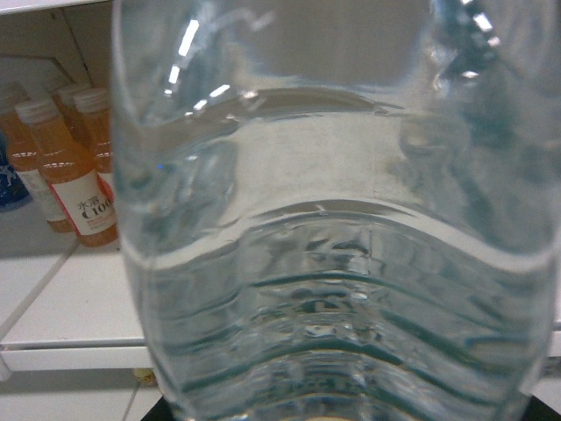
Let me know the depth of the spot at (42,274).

0.451 m, roughly.

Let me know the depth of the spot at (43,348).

0.371 m, roughly.

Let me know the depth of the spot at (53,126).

0.416 m, roughly.

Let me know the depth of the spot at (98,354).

0.362 m, roughly.

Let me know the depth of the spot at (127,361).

0.363 m, roughly.

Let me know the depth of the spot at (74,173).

0.437 m, roughly.

